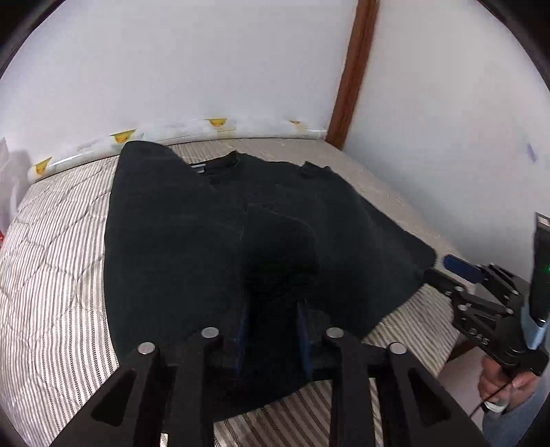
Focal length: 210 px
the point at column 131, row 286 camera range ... 0.129 m
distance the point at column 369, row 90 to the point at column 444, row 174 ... 0.419 m
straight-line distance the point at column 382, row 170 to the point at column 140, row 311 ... 0.809 m
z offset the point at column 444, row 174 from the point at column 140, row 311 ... 0.363 m
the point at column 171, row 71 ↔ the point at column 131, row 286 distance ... 0.526 m
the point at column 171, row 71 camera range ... 0.357 m
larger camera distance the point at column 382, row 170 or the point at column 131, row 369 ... the point at column 382, row 170
